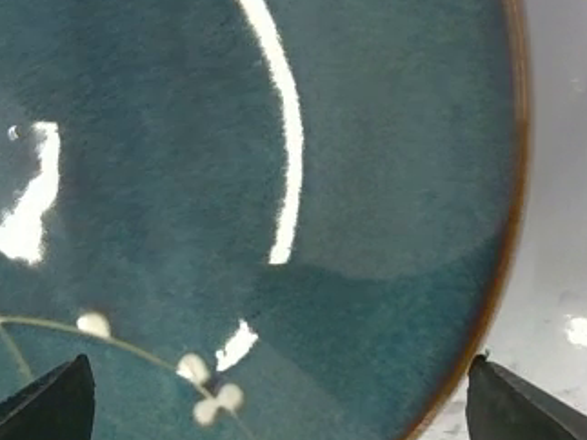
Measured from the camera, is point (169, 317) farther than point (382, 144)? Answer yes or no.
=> Yes
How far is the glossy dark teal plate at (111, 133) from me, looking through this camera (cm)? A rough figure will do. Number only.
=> 17
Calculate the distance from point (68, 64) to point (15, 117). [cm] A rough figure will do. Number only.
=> 2
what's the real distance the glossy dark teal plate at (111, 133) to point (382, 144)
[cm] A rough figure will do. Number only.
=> 6
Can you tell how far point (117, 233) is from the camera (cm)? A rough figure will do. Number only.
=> 18
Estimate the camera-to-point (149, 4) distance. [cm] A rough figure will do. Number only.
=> 16
